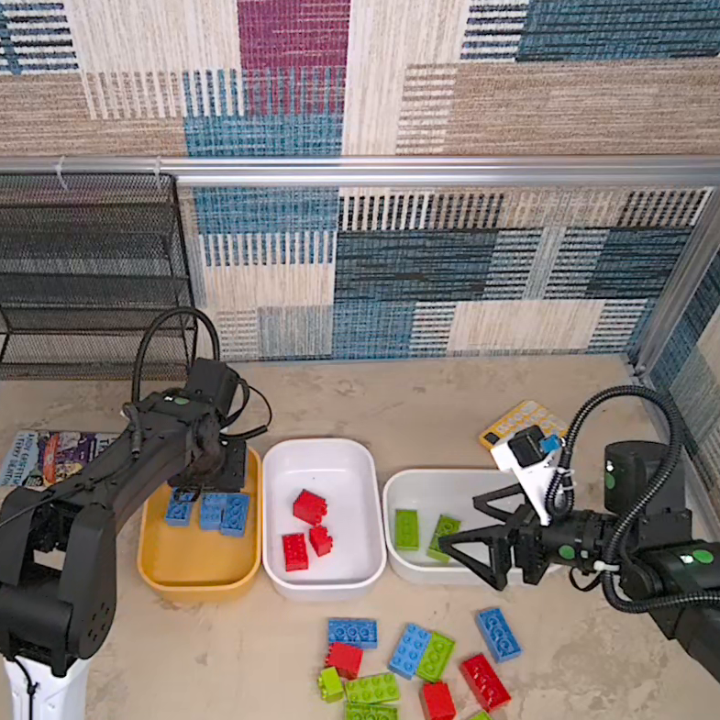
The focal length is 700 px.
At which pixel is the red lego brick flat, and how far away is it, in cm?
(296, 547), 97.9 cm
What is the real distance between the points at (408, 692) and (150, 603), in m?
0.356
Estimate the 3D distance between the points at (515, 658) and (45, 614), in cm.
61.2
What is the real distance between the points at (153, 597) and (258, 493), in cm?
20.0
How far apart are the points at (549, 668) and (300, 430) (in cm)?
51.1
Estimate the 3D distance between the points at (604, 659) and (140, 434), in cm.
66.3
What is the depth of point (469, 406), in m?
1.187
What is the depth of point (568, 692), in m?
0.869
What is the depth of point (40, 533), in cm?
59.2
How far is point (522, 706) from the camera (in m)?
0.857
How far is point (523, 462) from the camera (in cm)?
69.0
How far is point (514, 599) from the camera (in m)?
0.950
